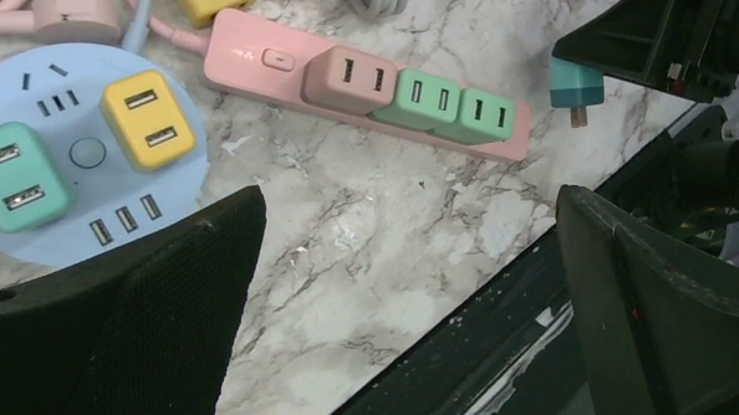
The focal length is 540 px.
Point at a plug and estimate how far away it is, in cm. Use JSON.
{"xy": [19, 188], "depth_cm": 20.5}
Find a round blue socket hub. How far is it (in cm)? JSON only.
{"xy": [41, 88], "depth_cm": 24.9}
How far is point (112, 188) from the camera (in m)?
0.259
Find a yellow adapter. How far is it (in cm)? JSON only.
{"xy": [139, 107], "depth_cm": 23.0}
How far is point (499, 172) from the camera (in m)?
0.421
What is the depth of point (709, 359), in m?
0.070
